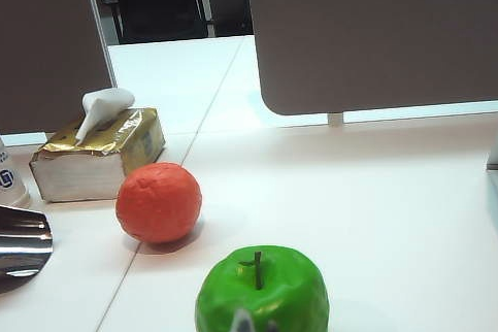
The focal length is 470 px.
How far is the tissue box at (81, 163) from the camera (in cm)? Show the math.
Real size: about 15.3 cm
Edge pixels: (33, 176), (164, 143)
Size in the image = sqrt((164 - 33)^2 + (176 - 143)^2) = 135 px
Distance from the camera = focal length * real size / size in the image = 470 * 15.3 / 135 = 53.3 cm
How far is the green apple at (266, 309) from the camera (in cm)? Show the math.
Real size: about 7.6 cm
Edge pixels: (198, 293), (328, 325)
Size in the image = sqrt((328 - 198)^2 + (325 - 293)^2) = 134 px
Distance from the camera = focal length * real size / size in the image = 470 * 7.6 / 134 = 26.7 cm
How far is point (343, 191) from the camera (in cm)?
49.0
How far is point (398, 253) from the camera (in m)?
0.391
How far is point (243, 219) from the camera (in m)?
0.455
